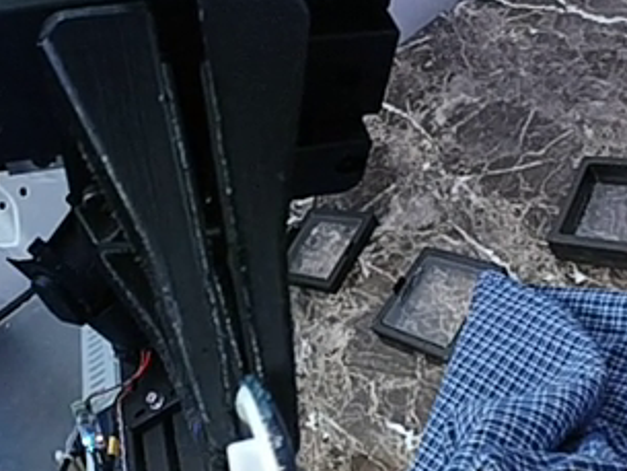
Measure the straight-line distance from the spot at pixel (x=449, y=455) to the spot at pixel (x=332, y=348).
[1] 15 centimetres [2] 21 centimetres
[1]
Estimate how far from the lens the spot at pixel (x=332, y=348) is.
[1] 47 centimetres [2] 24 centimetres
[1]
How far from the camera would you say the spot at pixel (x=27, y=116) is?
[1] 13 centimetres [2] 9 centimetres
[1]
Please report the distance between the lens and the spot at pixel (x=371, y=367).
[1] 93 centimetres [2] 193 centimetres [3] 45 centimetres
[3]
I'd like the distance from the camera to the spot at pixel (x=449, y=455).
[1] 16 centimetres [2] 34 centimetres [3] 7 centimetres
[2]
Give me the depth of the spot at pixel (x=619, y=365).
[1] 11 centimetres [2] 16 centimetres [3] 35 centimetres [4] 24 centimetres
[3]
